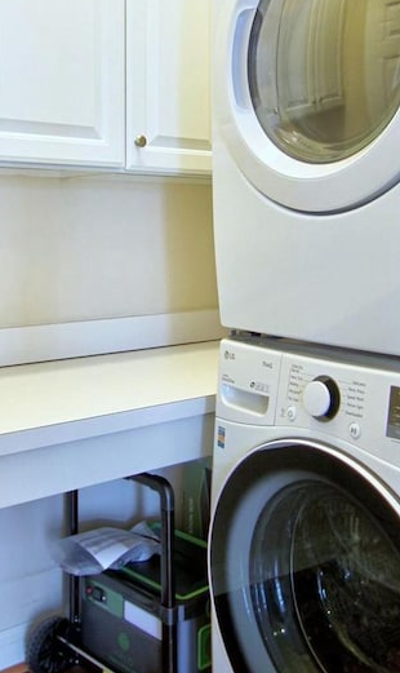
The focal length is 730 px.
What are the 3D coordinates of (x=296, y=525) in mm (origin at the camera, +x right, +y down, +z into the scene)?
(168, 328, 1285)

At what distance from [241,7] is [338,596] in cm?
103

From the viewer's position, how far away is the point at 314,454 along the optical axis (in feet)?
3.84

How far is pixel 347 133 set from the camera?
3.81 feet

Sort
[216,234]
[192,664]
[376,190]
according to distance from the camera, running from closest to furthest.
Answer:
[376,190]
[216,234]
[192,664]

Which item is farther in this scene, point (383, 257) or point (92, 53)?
point (92, 53)

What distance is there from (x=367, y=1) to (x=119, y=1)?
73 centimetres

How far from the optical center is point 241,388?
1.33 metres

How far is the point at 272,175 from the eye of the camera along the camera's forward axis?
123 centimetres

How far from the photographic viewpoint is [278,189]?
1.22 metres

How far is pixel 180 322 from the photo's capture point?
2.19 m

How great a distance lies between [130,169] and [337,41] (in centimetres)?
67

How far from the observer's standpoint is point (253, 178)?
4.18 ft

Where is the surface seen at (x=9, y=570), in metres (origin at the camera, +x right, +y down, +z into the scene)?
(-0.50, 0.62, 1.94)

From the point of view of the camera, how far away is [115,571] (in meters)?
1.86

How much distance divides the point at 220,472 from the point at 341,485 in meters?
0.30

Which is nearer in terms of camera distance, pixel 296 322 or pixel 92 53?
pixel 296 322

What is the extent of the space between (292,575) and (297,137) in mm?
764

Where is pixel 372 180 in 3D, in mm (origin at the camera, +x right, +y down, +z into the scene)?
(251, -228, 1065)

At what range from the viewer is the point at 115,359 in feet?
6.37

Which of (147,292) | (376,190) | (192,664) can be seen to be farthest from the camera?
(147,292)

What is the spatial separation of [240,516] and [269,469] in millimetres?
129
